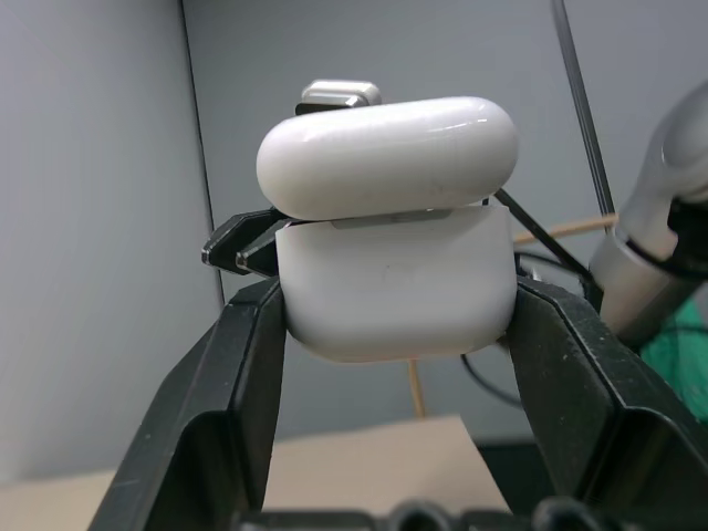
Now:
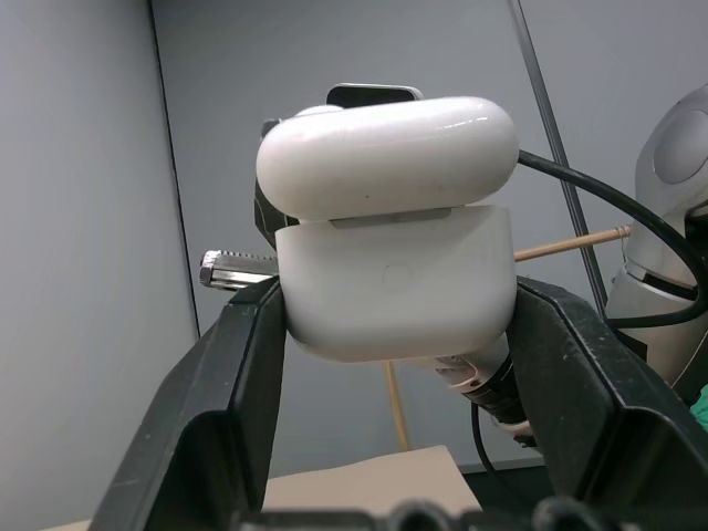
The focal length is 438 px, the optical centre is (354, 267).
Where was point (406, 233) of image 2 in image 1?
moved
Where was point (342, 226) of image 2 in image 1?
moved
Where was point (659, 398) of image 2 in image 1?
on the gripper
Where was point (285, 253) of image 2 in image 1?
on the gripper
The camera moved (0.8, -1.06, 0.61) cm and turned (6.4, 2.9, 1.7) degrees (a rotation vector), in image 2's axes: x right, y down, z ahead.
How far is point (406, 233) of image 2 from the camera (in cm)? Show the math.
In image 1: it moved, so can't triangulate
Depth by eye ≈ 8.8 cm
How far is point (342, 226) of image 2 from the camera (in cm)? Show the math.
In image 1: it moved, so can't triangulate
Depth by eye ≈ 8.9 cm
